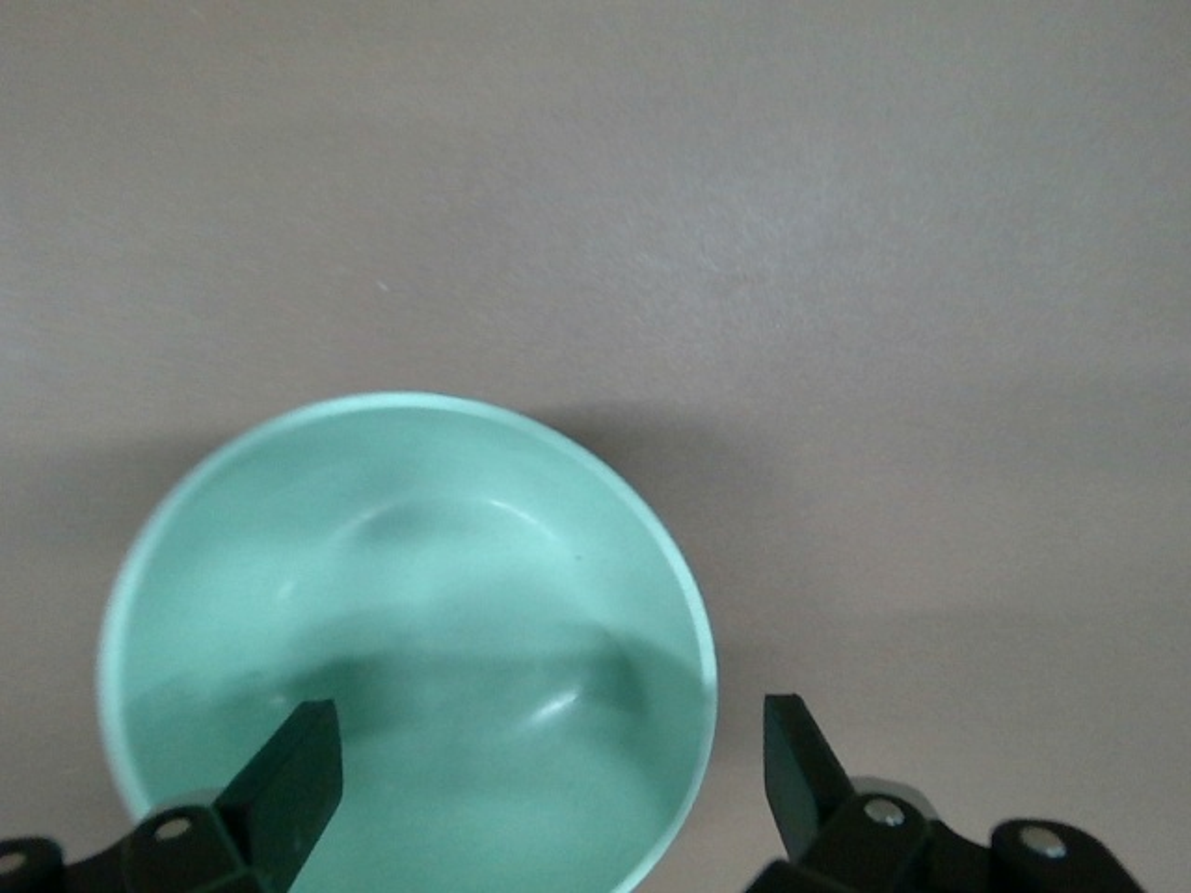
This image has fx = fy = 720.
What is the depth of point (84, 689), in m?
0.205
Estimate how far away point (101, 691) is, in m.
0.206
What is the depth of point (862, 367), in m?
0.199
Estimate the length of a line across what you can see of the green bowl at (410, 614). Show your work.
Real size ≈ 13.7 cm
Edges: (101, 642), (711, 642)
Apparent size = 711 - 101 = 610 px
